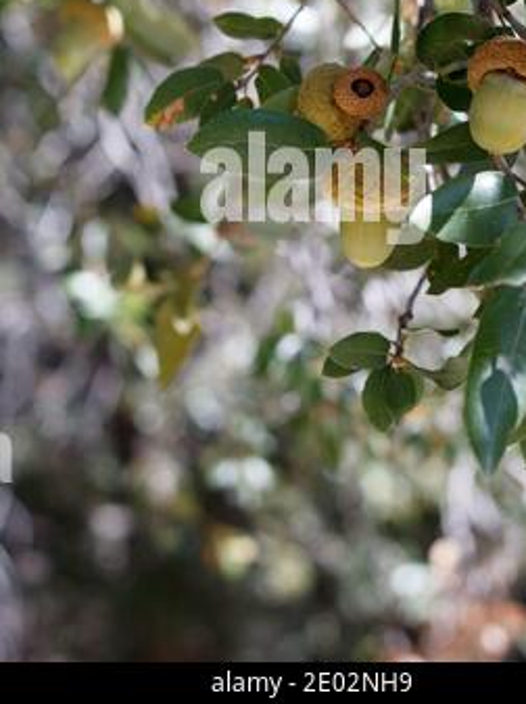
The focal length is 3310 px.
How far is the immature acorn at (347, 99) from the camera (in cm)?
89.9
